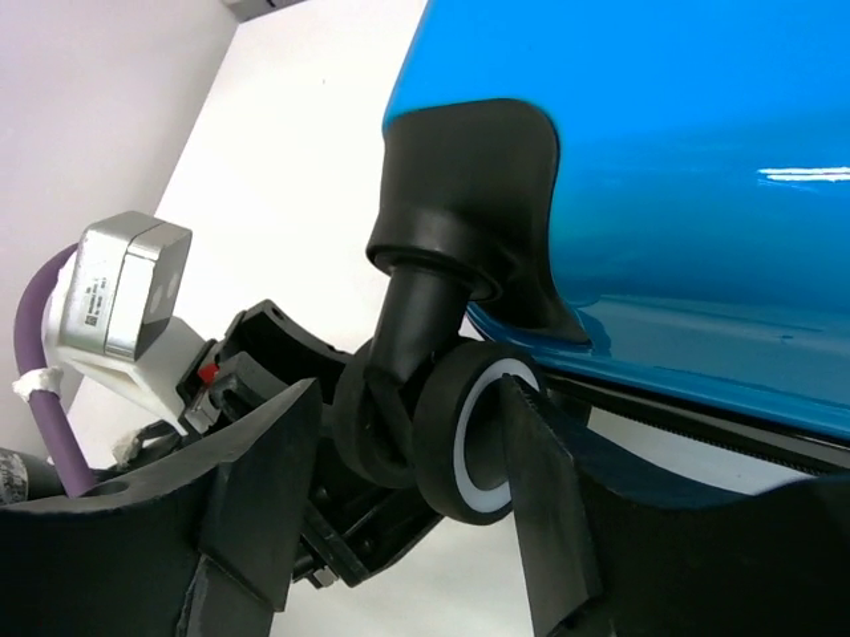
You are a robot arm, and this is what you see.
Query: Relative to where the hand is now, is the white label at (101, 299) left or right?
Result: Left
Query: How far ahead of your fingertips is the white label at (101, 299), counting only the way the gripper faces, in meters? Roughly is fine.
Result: Roughly 0.04 meters
